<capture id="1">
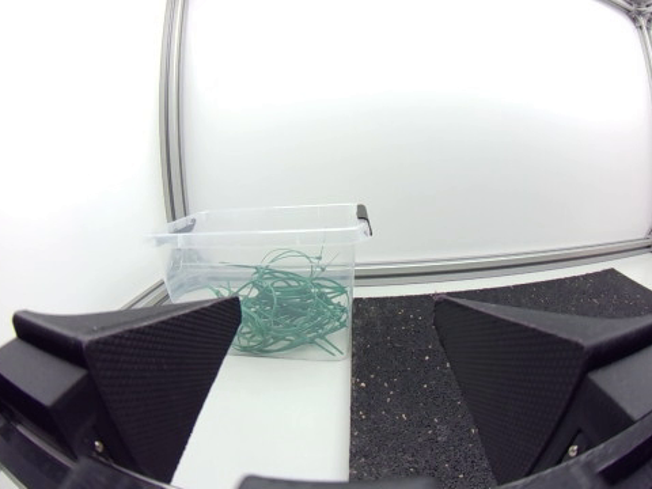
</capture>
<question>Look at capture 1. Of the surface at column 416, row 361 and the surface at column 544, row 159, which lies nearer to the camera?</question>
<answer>The surface at column 416, row 361</answer>
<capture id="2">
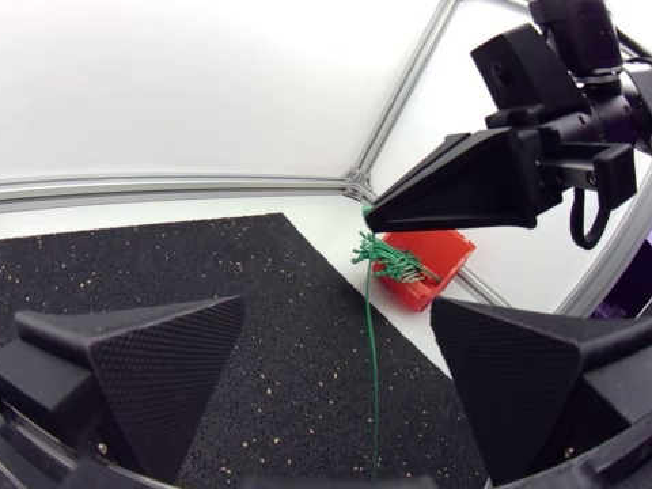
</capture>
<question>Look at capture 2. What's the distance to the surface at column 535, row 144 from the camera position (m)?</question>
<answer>0.11 meters</answer>
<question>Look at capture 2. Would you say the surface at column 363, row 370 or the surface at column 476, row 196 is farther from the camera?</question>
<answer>The surface at column 363, row 370</answer>
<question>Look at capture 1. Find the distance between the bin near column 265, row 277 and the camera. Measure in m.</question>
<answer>0.34 meters</answer>
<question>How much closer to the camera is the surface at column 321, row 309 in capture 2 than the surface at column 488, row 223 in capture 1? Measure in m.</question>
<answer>0.15 meters</answer>
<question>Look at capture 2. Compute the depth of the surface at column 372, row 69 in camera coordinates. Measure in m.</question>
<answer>0.69 meters</answer>
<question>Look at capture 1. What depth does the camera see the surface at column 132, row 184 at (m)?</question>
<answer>0.48 meters</answer>
